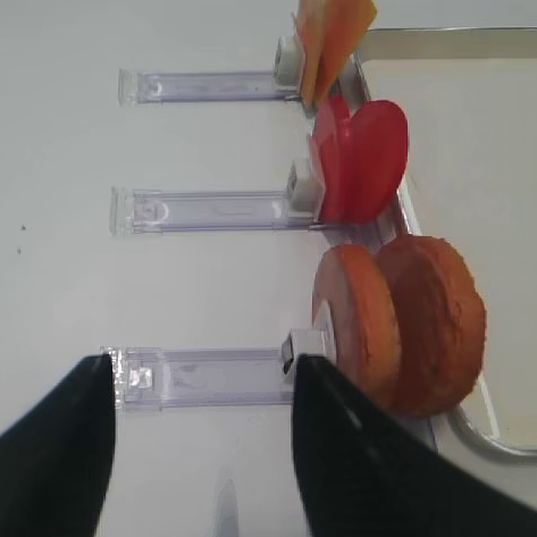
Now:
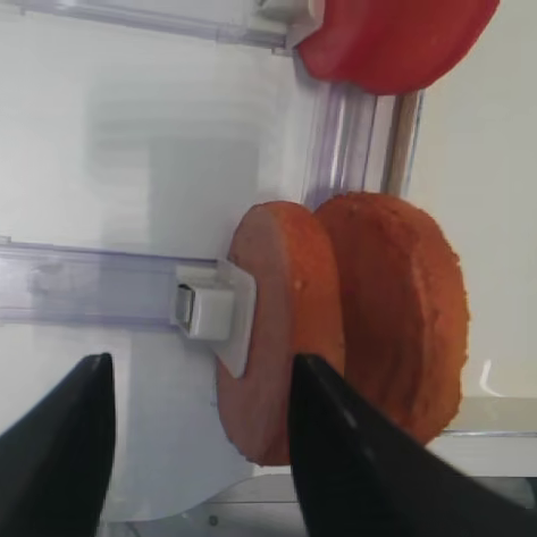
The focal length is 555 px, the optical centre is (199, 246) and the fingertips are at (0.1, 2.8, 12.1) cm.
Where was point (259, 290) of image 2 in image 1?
[332, 308]
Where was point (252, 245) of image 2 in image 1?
[324, 281]
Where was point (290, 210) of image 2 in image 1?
[347, 248]
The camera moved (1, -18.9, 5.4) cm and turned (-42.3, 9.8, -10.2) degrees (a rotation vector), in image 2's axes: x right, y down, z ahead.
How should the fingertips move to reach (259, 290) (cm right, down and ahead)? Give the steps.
Match in image 1: (332, 308)
Lens distortion: small
Without the rotation = (332, 308) rotated by (42.3, -9.8, 10.2) degrees = (275, -129)
Parallax in y = -129 − 290 = -419 px
Pixels from centre = -129 − 246 = -375 px
Depth = (focal length × move down − pixels from centre × move ahead) ÷ parallax = (555 × (-18.9) − (-375) × 5.4) ÷ (-419) = (-10489.5 − (-2025)) ÷ (-419) = -8464.5 ÷ (-419) = 20.2 cm
Right of the camera = (x − centre x) × depth ÷ focal length = (259 − 199) × 20.2 ÷ 555 = 2.2 cm
Down from the camera = (y − centre y) × depth ÷ focal length = (290 − 246) × 20.2 ÷ 555 = 1.6 cm
Offset = (right, down, depth) − fingertips = (2.2, 1.6, 20.2) − (0.1, 2.8, 12.1) = (2.1, -1.2, 8.1) cm
Between the fingers? no
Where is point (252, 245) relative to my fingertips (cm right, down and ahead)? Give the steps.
Match in image 1: (324, 281)
Lens distortion: small
Without the rotation = (324, 281) rotated by (42.3, -9.8, 10.2) degrees = (276, -170)
Parallax in y = -170 − 245 = -415 px
Pixels from centre = -170 − 246 = -416 px
Depth = (focal length × move down − pixels from centre × move ahead) ÷ parallax = (555 × (-18.9) − (-416) × 5.4) ÷ (-415) = (-10489.5 − (-2246.4)) ÷ (-415) = -8243.1 ÷ (-415) = 19.9 cm
Right of the camera = (x − centre x) × depth ÷ focal length = (252 − 199) × 19.9 ÷ 555 = 1.9 cm
Down from the camera = (y − centre y) × depth ÷ focal length = (245 − 246) × 19.9 ÷ 555 = 0.0 cm
Offset = (right, down, depth) − fingertips = (1.9, 0.0, 19.9) − (0.1, 2.8, 12.1) = (1.8, -2.8, 7.8) cm
Between the fingers? no
